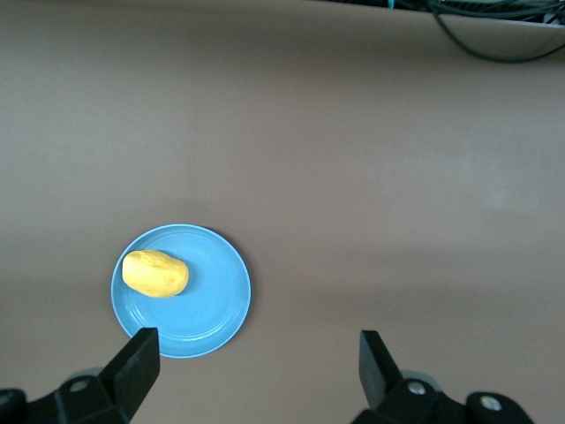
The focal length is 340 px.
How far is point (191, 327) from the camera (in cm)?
50.9
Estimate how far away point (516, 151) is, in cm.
52.5
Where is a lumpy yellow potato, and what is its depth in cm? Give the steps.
Location: (152, 273)
Opposite edges: (123, 261), (185, 286)
Size in the image = √((185 − 123)² + (286 − 261)²) = 67 px
Actual size ≈ 9.0 cm
Distance = focal length × actual size ÷ size in the image = 340 × 9.0 ÷ 67 = 45.7 cm
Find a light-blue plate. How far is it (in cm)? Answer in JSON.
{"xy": [197, 320], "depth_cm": 50.9}
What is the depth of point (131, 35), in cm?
48.5
